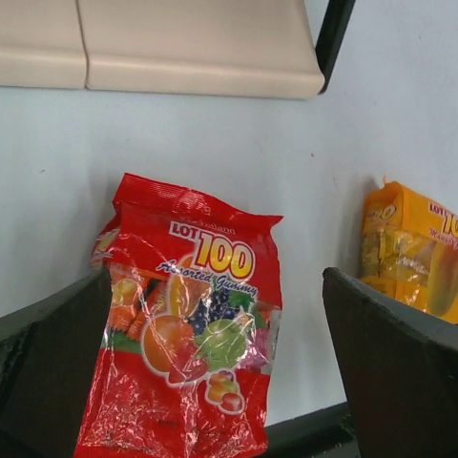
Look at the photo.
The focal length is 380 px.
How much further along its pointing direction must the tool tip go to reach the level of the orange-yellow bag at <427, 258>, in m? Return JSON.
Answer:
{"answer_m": 0.12}
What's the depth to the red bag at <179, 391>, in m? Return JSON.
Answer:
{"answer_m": 0.23}
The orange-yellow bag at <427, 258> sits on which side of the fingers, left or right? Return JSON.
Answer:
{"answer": "right"}
